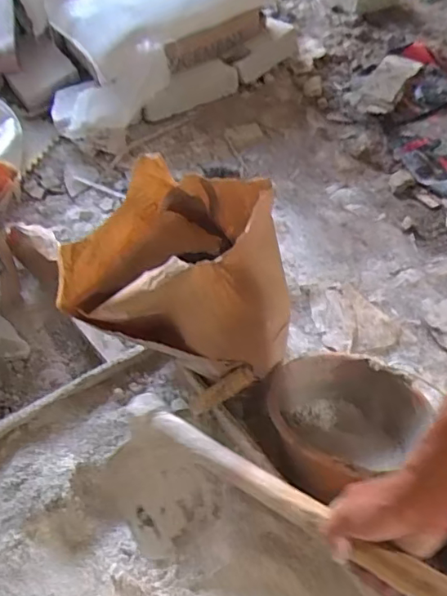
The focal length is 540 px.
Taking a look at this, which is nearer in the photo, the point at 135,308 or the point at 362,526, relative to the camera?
the point at 362,526

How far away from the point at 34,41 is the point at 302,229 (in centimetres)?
97.5

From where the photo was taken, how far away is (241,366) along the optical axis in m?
0.935

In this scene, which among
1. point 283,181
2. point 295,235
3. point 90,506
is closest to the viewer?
point 90,506

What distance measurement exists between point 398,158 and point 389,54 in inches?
20.58

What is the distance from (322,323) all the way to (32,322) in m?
0.667

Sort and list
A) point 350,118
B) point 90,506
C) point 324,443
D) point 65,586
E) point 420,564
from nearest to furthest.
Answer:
point 420,564 → point 65,586 → point 90,506 → point 324,443 → point 350,118

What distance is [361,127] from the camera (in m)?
1.754

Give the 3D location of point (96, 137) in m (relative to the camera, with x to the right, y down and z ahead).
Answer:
(-0.363, -0.450, 1.583)

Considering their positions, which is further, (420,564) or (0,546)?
(0,546)

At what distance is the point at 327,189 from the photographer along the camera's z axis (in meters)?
1.591

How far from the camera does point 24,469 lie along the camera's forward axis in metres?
0.906

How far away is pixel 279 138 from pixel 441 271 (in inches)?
25.94

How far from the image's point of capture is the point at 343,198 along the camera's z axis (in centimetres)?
156.6

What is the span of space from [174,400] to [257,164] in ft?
2.872

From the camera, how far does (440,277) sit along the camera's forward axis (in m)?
1.378

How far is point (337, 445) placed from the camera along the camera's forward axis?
0.993 m

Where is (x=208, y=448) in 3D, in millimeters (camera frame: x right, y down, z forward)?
(-18, 186, 649)

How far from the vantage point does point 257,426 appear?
1.109 m

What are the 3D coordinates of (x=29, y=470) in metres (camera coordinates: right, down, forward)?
(-0.343, 0.305, 0.906)

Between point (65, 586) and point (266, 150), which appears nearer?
point (65, 586)

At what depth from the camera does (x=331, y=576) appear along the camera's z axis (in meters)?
0.825

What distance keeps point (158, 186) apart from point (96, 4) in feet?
2.882
